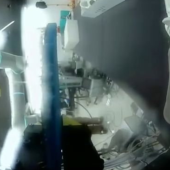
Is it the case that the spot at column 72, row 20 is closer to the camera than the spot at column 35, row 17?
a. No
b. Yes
b. Yes

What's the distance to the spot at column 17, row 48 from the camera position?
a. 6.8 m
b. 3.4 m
b. 3.4 m

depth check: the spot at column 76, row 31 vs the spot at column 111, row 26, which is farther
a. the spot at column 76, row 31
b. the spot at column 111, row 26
a. the spot at column 76, row 31

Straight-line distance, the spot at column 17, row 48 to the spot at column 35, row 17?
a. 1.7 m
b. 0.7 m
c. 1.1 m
a. 1.7 m

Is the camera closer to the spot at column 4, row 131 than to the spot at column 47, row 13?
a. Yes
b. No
a. Yes

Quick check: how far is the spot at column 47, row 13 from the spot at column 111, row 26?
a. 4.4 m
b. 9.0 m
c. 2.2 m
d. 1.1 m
a. 4.4 m

